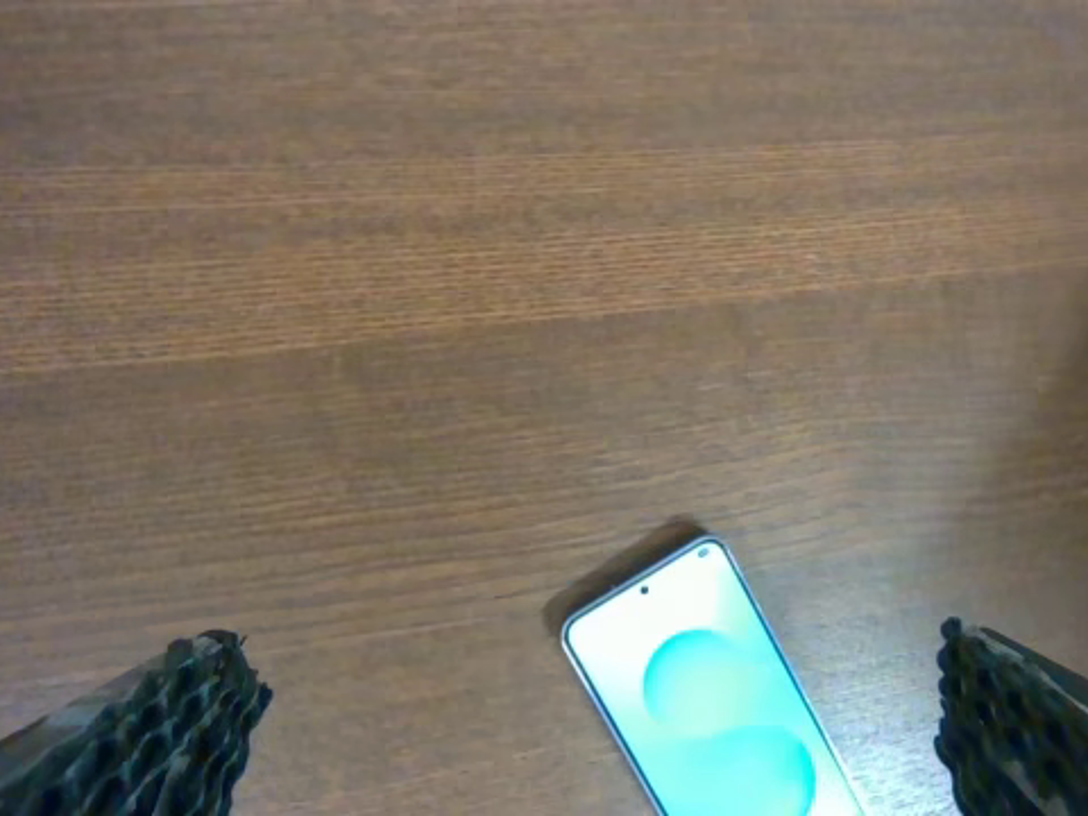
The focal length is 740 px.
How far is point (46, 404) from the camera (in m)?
0.236
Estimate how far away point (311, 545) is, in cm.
25.3
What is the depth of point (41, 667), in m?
0.236
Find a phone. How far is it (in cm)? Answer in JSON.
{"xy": [681, 665], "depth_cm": 27.2}
